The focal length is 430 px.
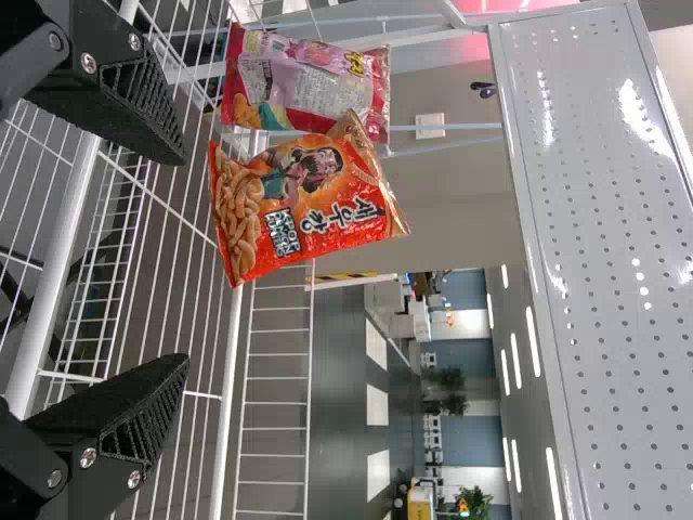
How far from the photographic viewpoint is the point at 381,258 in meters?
2.179

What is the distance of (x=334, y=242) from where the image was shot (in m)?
0.497

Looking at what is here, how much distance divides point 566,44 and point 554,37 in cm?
2.1

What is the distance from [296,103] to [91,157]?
279mm

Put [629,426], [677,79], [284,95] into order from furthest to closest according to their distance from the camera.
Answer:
[677,79] → [284,95] → [629,426]

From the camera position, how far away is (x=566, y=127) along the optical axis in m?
0.516

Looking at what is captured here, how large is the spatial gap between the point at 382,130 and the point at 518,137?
16.8cm

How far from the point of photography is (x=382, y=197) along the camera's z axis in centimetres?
50.5

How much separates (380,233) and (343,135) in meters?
0.124

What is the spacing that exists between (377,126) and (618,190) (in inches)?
11.59

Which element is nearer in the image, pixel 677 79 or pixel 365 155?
pixel 365 155

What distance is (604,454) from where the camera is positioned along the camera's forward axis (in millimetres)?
384

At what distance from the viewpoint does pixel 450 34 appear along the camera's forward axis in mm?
620

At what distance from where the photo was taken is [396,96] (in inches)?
75.25

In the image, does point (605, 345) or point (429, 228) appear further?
point (429, 228)

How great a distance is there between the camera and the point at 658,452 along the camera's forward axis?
377 mm

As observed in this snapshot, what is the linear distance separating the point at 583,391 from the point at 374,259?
1.794m

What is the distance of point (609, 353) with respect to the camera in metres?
0.416

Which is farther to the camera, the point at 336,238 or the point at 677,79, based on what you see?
the point at 677,79

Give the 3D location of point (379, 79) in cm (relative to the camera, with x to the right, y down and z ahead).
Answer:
(3.8, -24.0, 57.3)

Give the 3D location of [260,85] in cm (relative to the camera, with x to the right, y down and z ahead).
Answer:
(-11.5, -21.9, 53.8)

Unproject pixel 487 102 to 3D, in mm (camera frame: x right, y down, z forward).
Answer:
(572, -652, 1782)

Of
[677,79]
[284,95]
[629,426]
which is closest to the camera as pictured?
[629,426]
